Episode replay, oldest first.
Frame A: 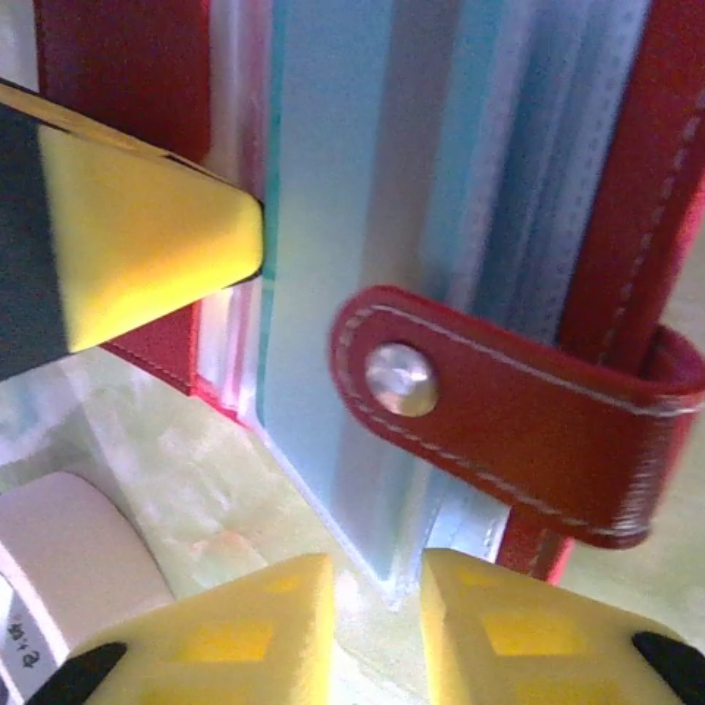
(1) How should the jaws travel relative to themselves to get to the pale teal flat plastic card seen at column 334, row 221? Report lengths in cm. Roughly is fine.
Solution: left: 1 centimetre, then up: 5 centimetres, then forward: 3 centimetres
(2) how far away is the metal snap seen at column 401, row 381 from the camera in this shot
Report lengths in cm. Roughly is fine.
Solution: 8 centimetres
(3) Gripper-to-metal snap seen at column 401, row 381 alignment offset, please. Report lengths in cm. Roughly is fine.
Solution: right: 0 centimetres, then up: 4 centimetres
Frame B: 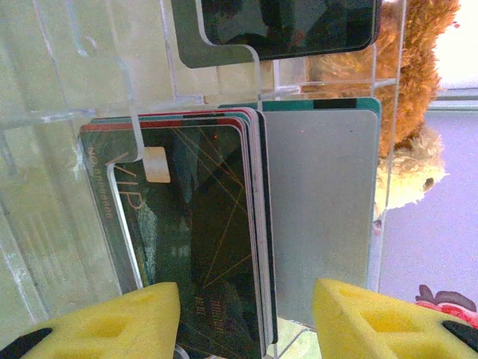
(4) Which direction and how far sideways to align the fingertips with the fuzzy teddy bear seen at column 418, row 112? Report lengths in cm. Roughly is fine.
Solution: right: 12 centimetres
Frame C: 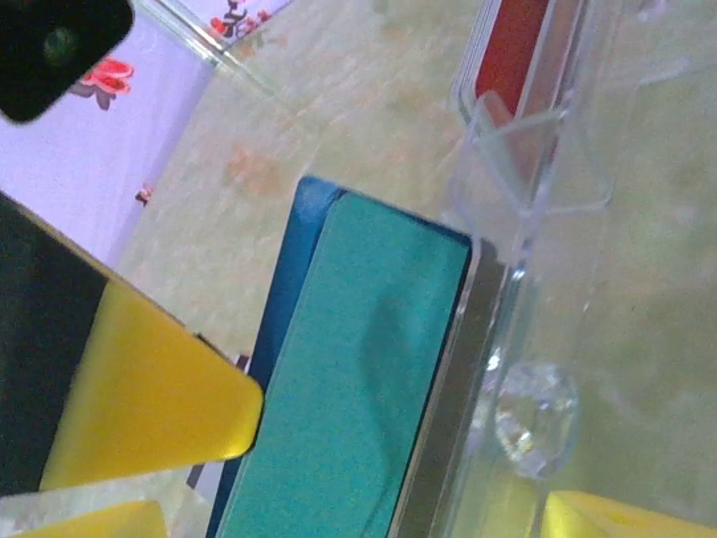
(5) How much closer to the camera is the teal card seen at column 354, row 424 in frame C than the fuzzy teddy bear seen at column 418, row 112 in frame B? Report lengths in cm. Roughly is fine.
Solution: 9 centimetres
